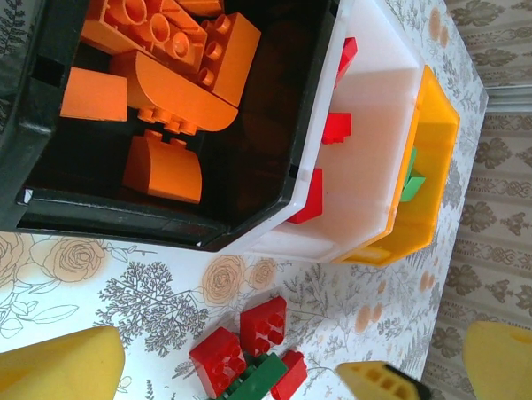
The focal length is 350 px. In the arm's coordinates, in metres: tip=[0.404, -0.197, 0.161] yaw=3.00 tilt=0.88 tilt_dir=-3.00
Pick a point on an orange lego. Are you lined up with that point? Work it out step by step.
Orange lego: pixel (164, 170)
Spot straight below the gripper: (90, 239)
Offset right in the image ≈ 0.029 m
Offset up in the image ≈ 0.036 m
Image right, in the arm's axes = (cos(yaw), sin(yaw)) = (cos(3.00), sin(3.00)) = (-0.990, 0.141)
Image up, in the arm's axes = (-sin(yaw), cos(yaw)) = (-0.141, -0.990)
Move = offset right × image right + offset up × image up = 0.029 × (-0.990, 0.141) + 0.036 × (-0.141, -0.990) = (-0.034, -0.032) m
Target = tip + move = (0.404, -0.197) + (-0.034, -0.032) = (0.370, -0.229) m
Length of the move = √((-0.034)² + (-0.032)²) = 0.047 m
Lined up (within 0.02 m)? 0.047 ≥ 0.02, so no
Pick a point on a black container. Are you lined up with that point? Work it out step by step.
Black container: pixel (62, 164)
Spot straight below the gripper: (90, 239)
Offset right in the image ≈ -0.008 m
Offset up in the image ≈ 0.041 m
Image right, in the arm's axes = (cos(yaw), sin(yaw)) = (cos(3.00), sin(3.00)) = (-0.990, 0.141)
Image up, in the arm's axes = (-sin(yaw), cos(yaw)) = (-0.141, -0.990)
Move = offset right × image right + offset up × image up = -0.008 × (-0.990, 0.141) + 0.041 × (-0.141, -0.990) = (0.002, -0.042) m
Target = tip + move = (0.404, -0.197) + (0.002, -0.042) = (0.406, -0.239) m
Length of the move = √(0.002² + (-0.042)²) = 0.042 m
Lined up (within 0.02 m)? 0.042 ≥ 0.02, so no
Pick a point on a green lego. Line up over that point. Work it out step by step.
Green lego: pixel (264, 372)
Spot straight below the gripper: (90, 239)
Offset right in the image ≈ 0.104 m
Offset up in the image ≈ -0.135 m
Image right, in the arm's axes = (cos(yaw), sin(yaw)) = (cos(3.00), sin(3.00)) = (-0.990, 0.141)
Image up, in the arm's axes = (-sin(yaw), cos(yaw)) = (-0.141, -0.990)
Move = offset right × image right + offset up × image up = 0.104 × (-0.990, 0.141) + (-0.135) × (-0.141, -0.990) = (-0.084, 0.148) m
Target = tip + move = (0.404, -0.197) + (-0.084, 0.148) = (0.320, -0.049) m
Length of the move = √((-0.084)² + 0.148²) = 0.170 m
Lined up before the move (within 0.02 m)? 0.170 ≥ 0.02, so no
